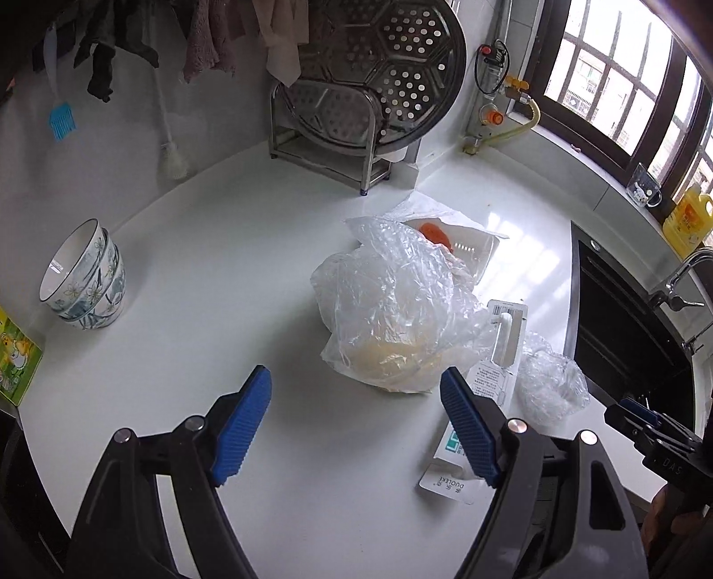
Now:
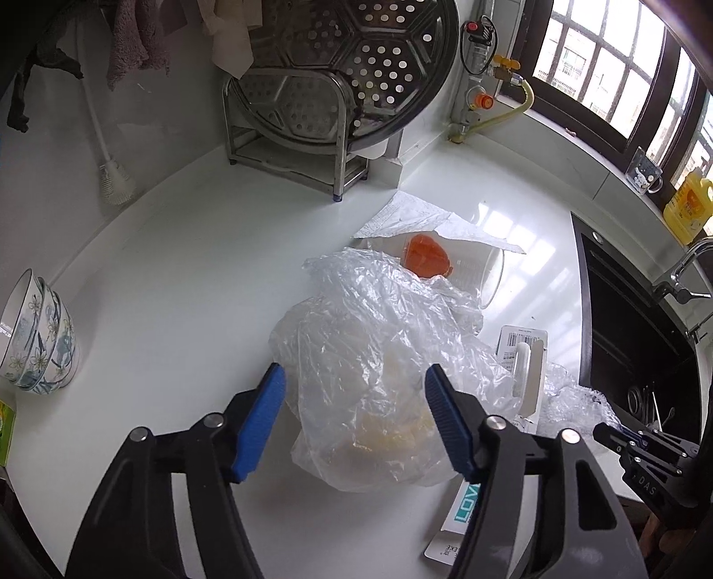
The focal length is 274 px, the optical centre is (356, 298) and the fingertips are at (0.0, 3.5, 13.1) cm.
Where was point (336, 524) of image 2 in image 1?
[345, 443]
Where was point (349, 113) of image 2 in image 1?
[377, 123]
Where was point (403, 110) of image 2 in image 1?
[421, 123]
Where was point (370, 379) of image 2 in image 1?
[386, 291]
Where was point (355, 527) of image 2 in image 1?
[361, 446]
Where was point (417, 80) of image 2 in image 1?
[432, 101]
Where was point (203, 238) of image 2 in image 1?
[248, 215]
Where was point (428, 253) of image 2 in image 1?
[434, 237]
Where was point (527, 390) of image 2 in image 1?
[508, 349]
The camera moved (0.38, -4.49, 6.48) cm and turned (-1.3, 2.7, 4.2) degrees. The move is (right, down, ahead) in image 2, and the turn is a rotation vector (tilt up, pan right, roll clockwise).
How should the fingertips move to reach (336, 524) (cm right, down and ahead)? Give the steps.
Same point in image 1: (345, 443)
Lens distortion: too large to triangulate
Depth by eye ≈ 15.0 cm
Right of the camera ≈ -1.5 cm
Down from the camera ≈ 16.7 cm
Offset = (right, down, depth) - fingertips = (-1.5, 16.7, 15.0) - (0.0, 3.5, 13.1) = (-1.5, 13.2, 1.9) cm
Between the fingers? no
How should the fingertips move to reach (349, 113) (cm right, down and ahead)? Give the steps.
Same point in image 1: (377, 123)
Lens distortion: too large to triangulate
Depth by eye ≈ 25.0 cm
Right of the camera ≈ -0.8 cm
Down from the camera ≈ -20.4 cm
Offset = (right, down, depth) - fingertips = (-0.8, -20.4, 25.0) - (0.0, 3.5, 13.1) = (-0.8, -23.9, 11.9) cm
Between the fingers? no
